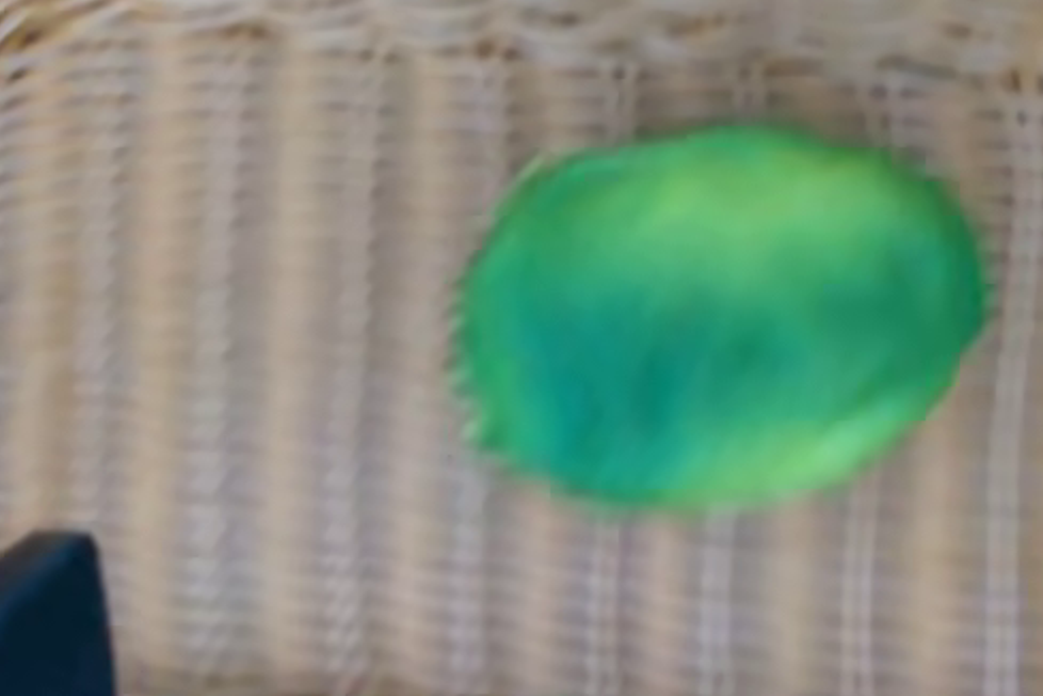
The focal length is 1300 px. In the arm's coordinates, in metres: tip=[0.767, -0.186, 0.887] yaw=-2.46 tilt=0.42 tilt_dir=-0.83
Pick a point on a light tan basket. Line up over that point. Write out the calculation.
Light tan basket: at (190, 381)
Where the gripper would land: (566, 451)
Gap right in the picture ~ -0.073 m
Gap up in the picture ~ 0.009 m
Picture right, in the arm's axes = (cos(yaw), sin(yaw)) = (cos(-2.46), sin(-2.46)) = (-0.777, -0.630)
Picture up, in the arm's axes = (-sin(yaw), cos(yaw)) = (0.630, -0.777)
Move = gap right * picture right + gap up * picture up = -0.073 * (-0.777, -0.630) + 0.009 * (0.630, -0.777) = (0.062, 0.039) m
Goal = tip + move = (0.767, -0.186) + (0.062, 0.039) = (0.829, -0.147) m
Distance to move = sqrt(0.062**2 + 0.039**2) = 0.073 m
Lined up already (within 0.02 m)? 0.073 >= 0.02, so no
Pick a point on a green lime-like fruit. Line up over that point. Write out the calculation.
Green lime-like fruit: at (721, 317)
Where the gripper would land: (566, 451)
Gap right in the picture ~ 0.023 m
Gap up in the picture ~ 0.022 m
Picture right, in the arm's axes = (cos(yaw), sin(yaw)) = (cos(-2.46), sin(-2.46)) = (-0.777, -0.630)
Picture up, in the arm's axes = (-sin(yaw), cos(yaw)) = (0.630, -0.777)
Move = gap right * picture right + gap up * picture up = 0.023 * (-0.777, -0.630) + 0.022 * (0.630, -0.777) = (-0.004, -0.032) m
Goal = tip + move = (0.767, -0.186) + (-0.004, -0.032) = (0.763, -0.218) m
Distance to move = sqrt((-0.004)**2 + (-0.032)**2) = 0.032 m
Lined up already (within 0.02 m)? 0.032 >= 0.02, so no
